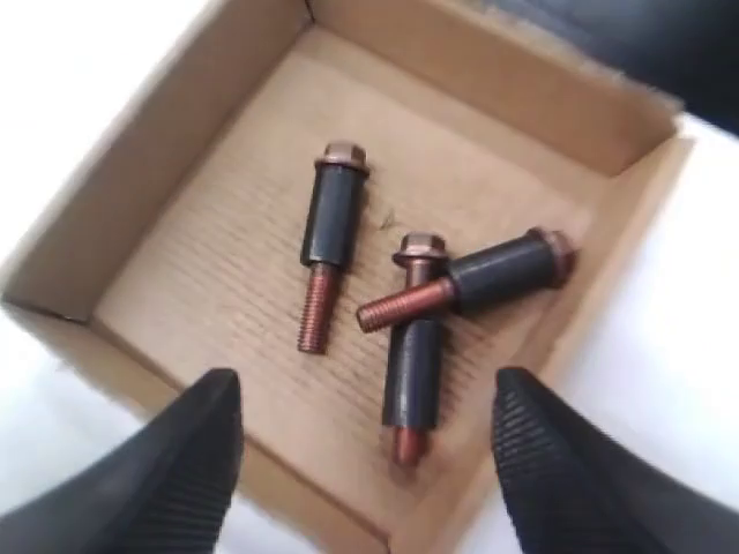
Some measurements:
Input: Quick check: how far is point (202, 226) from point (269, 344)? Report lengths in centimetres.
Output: 5.2 centimetres.
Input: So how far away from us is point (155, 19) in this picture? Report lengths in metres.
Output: 0.238 metres.
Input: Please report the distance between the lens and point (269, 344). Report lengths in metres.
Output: 0.197 metres.
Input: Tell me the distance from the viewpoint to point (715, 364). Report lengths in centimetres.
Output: 18.7 centimetres.
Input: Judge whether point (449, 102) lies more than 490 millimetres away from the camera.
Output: No.
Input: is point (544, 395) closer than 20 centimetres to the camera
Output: Yes.
